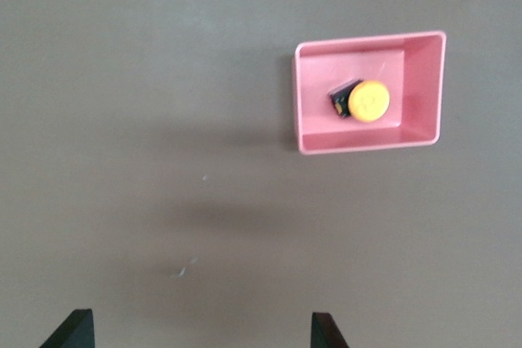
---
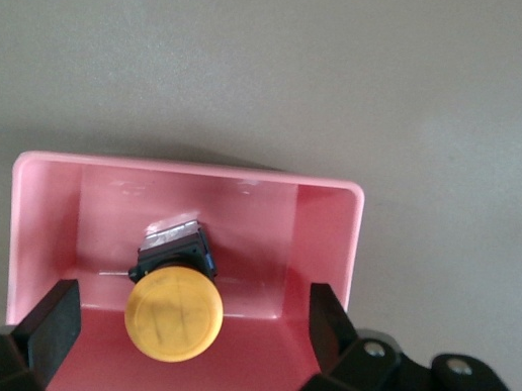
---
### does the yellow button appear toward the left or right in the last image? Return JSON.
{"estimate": "left"}

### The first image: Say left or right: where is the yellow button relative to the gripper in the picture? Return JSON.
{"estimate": "right"}

